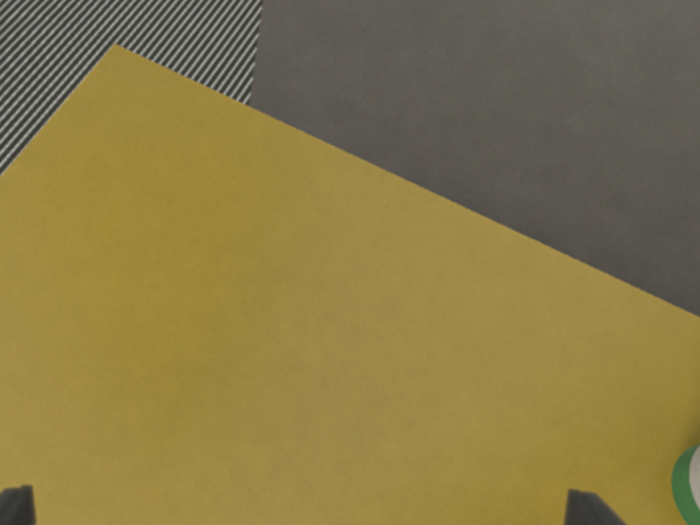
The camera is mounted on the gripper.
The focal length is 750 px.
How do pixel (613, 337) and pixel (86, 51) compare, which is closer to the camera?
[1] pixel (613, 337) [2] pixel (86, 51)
1
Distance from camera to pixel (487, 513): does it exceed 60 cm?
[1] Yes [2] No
2
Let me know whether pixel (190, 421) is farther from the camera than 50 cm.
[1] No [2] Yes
1
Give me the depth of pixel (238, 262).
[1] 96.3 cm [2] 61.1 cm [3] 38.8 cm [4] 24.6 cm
3
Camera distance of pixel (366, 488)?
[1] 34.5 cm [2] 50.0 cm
1
